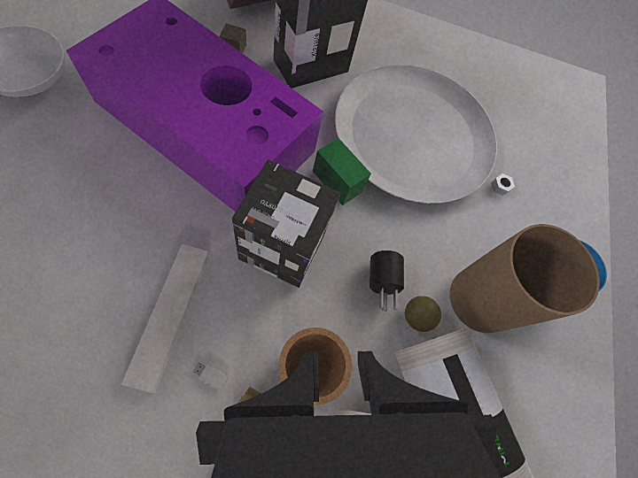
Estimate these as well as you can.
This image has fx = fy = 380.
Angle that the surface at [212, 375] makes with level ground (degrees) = 0
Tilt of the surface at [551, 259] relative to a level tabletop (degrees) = 89
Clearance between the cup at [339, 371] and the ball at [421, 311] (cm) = 7.1
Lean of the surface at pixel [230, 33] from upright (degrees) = 90
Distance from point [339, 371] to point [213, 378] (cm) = 10.2
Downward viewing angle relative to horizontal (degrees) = 66
